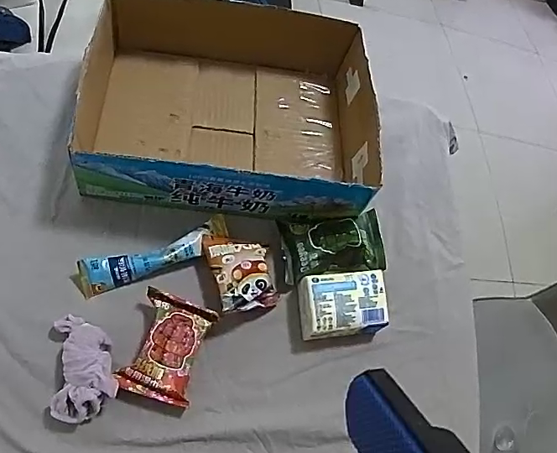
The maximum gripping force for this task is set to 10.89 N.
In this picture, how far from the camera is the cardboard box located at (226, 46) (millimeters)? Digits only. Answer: 633
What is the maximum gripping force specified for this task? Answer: 10.89 N
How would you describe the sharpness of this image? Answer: Slightly soft, low detail
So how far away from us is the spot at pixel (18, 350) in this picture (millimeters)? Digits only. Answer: 445
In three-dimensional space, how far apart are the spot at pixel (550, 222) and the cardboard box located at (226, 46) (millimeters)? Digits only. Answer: 1480
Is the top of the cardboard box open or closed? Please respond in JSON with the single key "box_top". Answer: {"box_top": "open"}
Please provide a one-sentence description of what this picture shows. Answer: An open cardboard box stands on a surface covered with grey cloth, with several colourful packages and a crumpled pale purple cloth lying in front of it.
